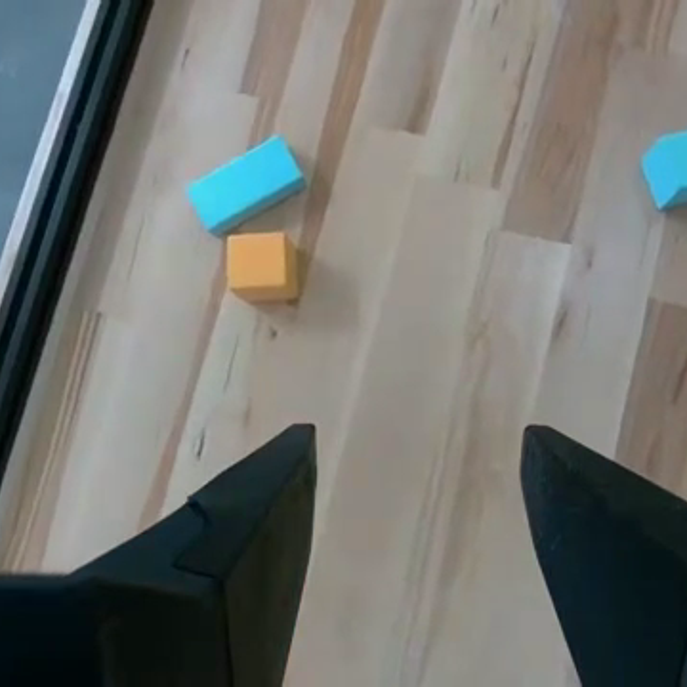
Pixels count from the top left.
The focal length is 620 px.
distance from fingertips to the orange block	0.226 m.
